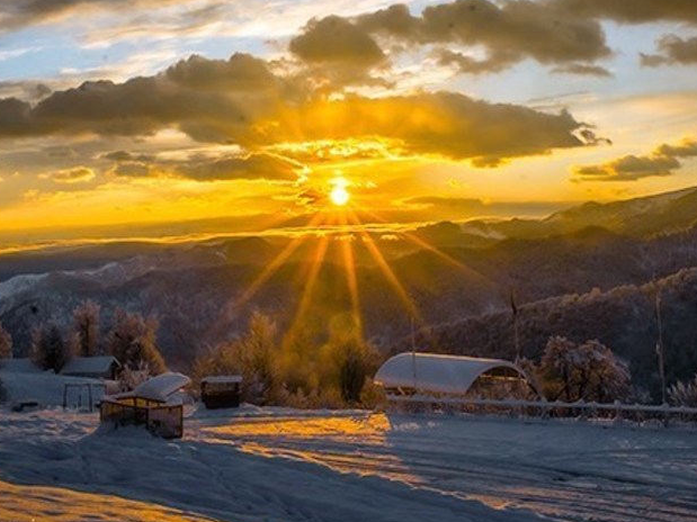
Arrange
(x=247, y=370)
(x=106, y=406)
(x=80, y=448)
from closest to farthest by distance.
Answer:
(x=80, y=448), (x=106, y=406), (x=247, y=370)

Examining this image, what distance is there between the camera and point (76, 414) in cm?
3454

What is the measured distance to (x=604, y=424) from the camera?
88.6ft

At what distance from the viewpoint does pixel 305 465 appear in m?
21.2

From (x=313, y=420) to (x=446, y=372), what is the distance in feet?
21.9

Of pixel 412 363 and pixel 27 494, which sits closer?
pixel 27 494

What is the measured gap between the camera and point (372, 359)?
214 feet

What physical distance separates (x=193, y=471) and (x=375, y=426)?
10.4 meters

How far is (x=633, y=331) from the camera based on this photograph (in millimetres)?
78403

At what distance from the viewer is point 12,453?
21.2 metres

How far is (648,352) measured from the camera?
74.9 m

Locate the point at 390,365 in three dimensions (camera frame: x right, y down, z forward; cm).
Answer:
(185, 463, 3875)

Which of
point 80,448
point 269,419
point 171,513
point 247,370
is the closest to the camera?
point 171,513

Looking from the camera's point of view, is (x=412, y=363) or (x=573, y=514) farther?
(x=412, y=363)

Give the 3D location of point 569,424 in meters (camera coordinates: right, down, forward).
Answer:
(6.93, 5.13, 27.46)

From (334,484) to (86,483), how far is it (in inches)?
207

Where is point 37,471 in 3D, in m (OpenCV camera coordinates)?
(-6.79, 4.60, 19.05)

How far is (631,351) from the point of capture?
76043 mm

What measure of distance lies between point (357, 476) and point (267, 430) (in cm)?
1035

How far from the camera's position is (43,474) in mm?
18819

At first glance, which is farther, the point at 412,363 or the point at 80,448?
the point at 412,363

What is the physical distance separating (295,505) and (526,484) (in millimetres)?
5686

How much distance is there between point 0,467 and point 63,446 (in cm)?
343
